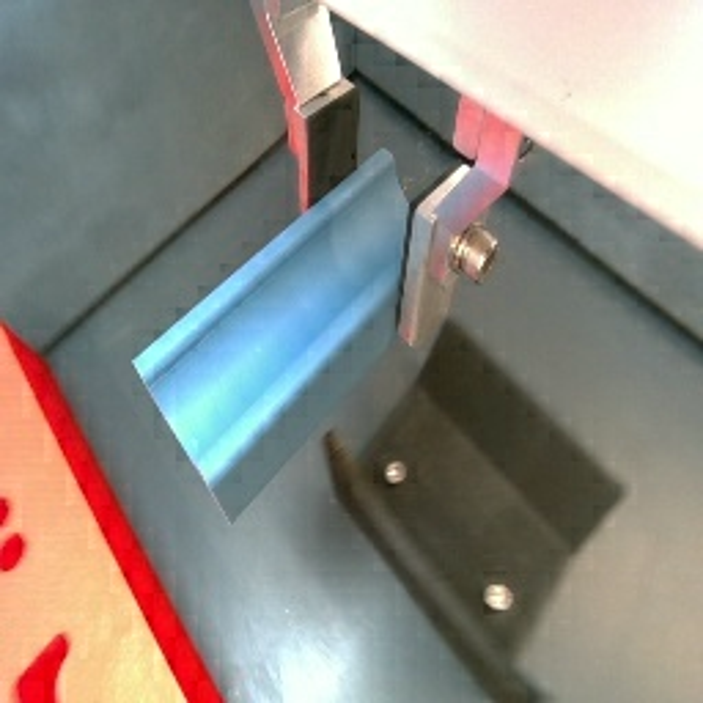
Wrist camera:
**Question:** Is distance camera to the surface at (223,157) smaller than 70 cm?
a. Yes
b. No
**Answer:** a.

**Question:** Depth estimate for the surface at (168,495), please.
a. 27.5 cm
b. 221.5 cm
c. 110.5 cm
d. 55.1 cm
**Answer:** a.

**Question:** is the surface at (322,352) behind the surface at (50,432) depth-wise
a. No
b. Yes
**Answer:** a.

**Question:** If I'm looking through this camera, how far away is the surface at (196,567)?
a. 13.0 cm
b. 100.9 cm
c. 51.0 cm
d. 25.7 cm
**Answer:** d.

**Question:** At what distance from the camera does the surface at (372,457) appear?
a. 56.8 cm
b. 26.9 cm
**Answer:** b.

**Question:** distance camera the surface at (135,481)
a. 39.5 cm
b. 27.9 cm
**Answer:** b.

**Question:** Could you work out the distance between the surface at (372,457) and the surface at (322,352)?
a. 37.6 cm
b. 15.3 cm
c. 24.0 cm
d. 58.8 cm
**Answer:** b.

